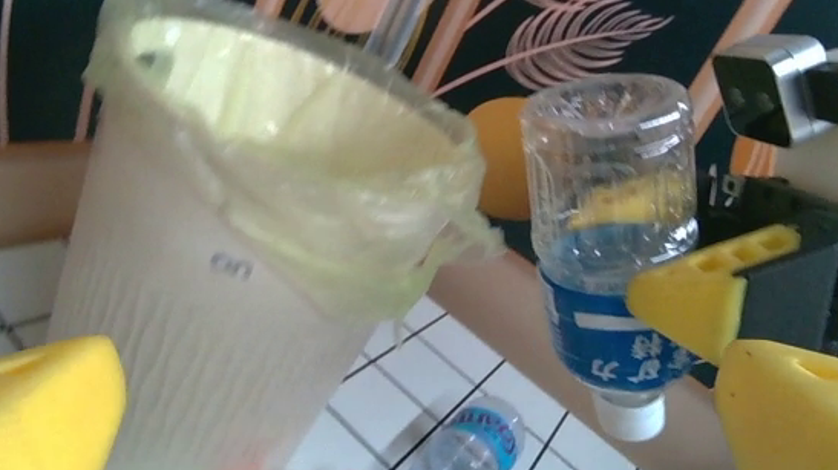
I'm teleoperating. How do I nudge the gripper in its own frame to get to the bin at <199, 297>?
left 12.4 centimeters, down 16.1 centimeters and forward 20.5 centimeters
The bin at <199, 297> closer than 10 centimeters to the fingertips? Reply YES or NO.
NO
